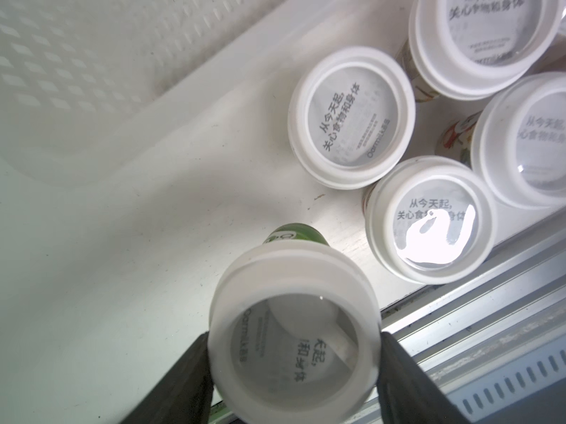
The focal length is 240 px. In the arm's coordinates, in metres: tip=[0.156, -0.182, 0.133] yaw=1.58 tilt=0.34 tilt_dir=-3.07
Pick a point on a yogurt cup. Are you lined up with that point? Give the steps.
Yogurt cup: pixel (352, 103)
Going straight down, the gripper lands at: (297, 343)
Offset right in the picture ≈ 0.031 m
Offset up in the picture ≈ 0.101 m
Picture right, in the arm's axes = (cos(yaw), sin(yaw)) = (cos(1.58), sin(1.58)) = (-0.009, 1.000)
Picture up, in the arm's axes = (-sin(yaw), cos(yaw)) = (-1.000, -0.009)
Move = offset right · picture right + offset up · picture up = 0.031 · (-0.009, 1.000) + 0.101 · (-1.000, -0.009) = (-0.101, 0.030) m
Target = tip + move = (0.156, -0.182) + (-0.101, 0.030) = (0.055, -0.152) m
Distance to move = √((-0.101)² + 0.030²) = 0.105 m
Lined up (within 0.02 m)? 0.105 ≥ 0.02, so no
